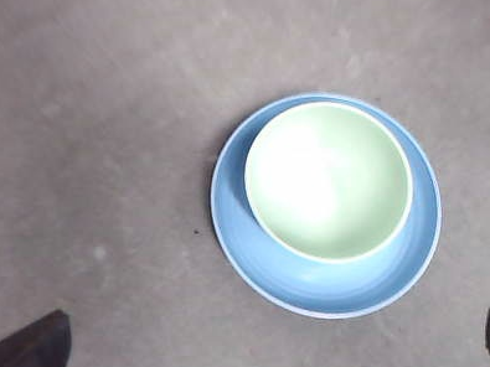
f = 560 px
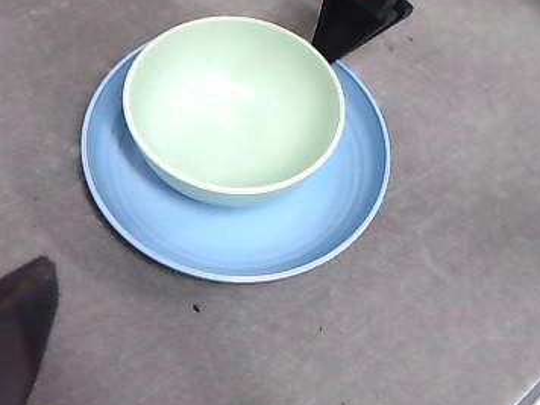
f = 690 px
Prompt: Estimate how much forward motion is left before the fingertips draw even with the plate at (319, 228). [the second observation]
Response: 11.1 inches

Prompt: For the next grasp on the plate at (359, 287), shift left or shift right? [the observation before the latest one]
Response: Right

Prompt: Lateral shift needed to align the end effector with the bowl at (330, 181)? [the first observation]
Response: 1.7 inches right

